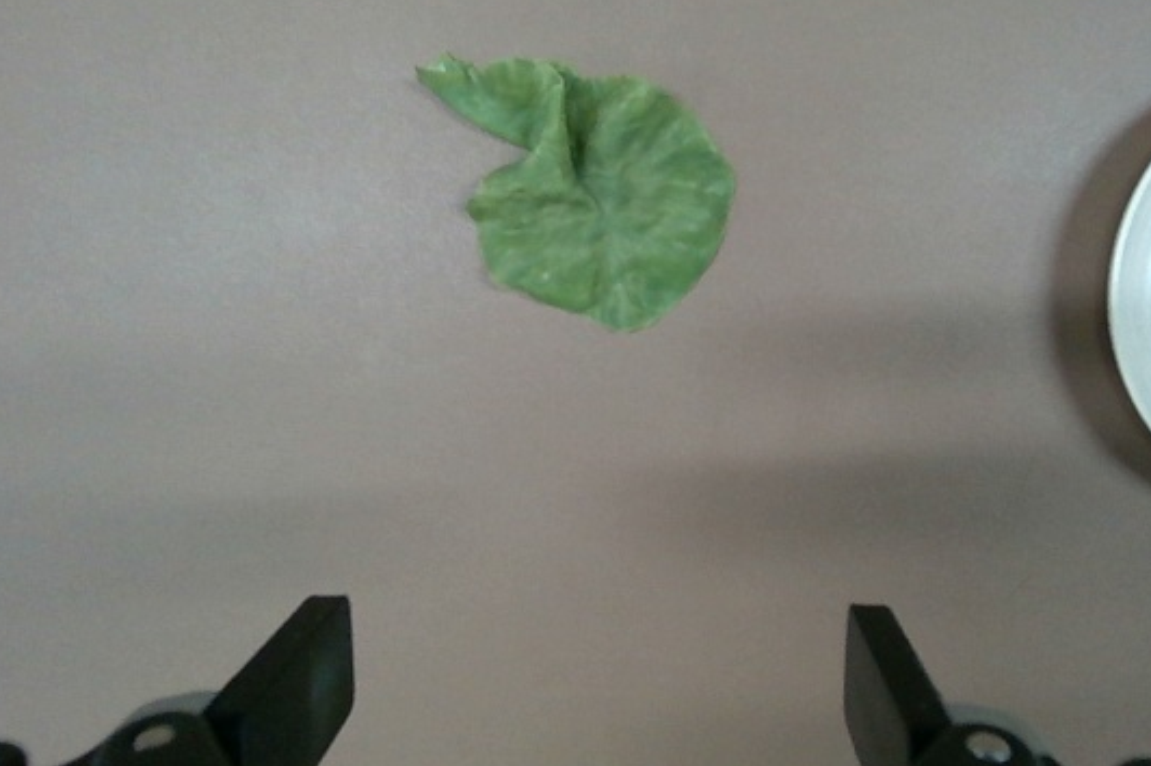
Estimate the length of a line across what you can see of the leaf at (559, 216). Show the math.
Actual span ≈ 10.1 cm
Opposite edges: (543, 303), (585, 76)
Span in the image = √((585 − 543)² + (303 − 76)²) = 231 px
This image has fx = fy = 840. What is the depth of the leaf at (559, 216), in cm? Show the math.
Distance = focal length × actual span ÷ span in the image = 840 × 10.1 ÷ 231 = 36.7 cm
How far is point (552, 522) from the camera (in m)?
0.380
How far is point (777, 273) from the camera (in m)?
0.372
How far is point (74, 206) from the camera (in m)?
0.369
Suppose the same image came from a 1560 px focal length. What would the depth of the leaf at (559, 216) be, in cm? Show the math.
Distance = focal length × actual span ÷ span in the image = 1560 × 10.1 ÷ 231 = 68.2 cm
